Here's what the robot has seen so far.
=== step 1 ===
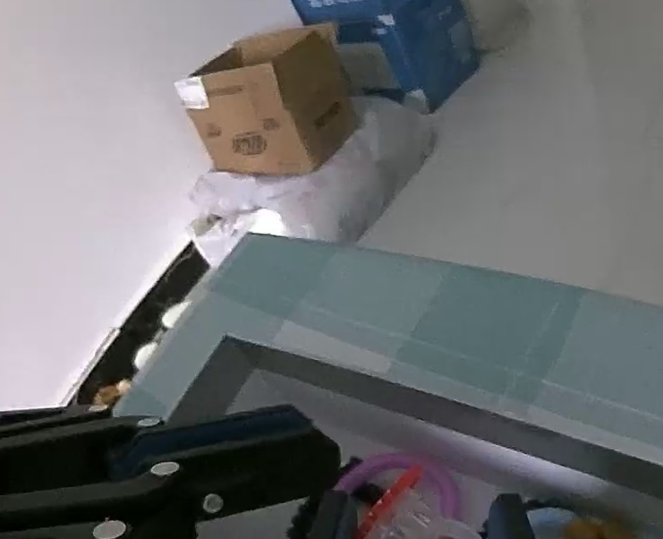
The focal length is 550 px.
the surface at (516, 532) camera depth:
0.089 metres
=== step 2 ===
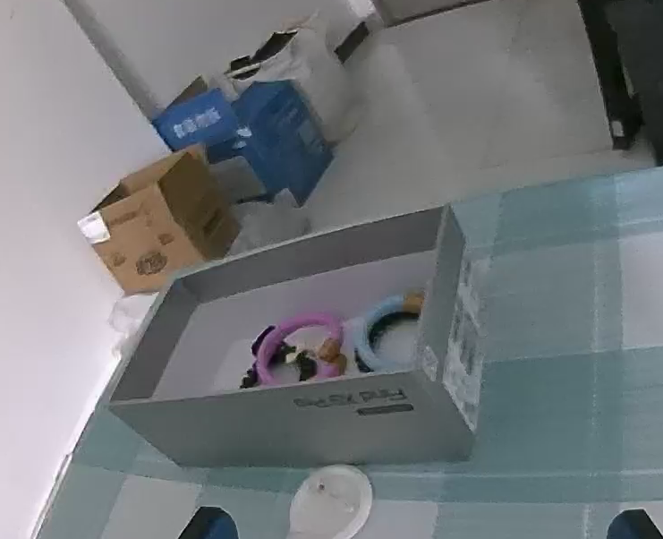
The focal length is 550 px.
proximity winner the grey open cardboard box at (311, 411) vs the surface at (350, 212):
the grey open cardboard box at (311, 411)
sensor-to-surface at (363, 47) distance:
2.287 metres
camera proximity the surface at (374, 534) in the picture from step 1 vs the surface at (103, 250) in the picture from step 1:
the surface at (374, 534) in the picture from step 1
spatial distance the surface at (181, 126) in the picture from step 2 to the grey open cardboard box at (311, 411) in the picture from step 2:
1.256 metres
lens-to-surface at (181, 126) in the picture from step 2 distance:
1.335 metres
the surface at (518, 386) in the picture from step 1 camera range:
0.214 metres
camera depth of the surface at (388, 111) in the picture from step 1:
1.079 metres
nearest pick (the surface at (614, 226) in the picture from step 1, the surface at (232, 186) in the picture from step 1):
the surface at (614, 226) in the picture from step 1
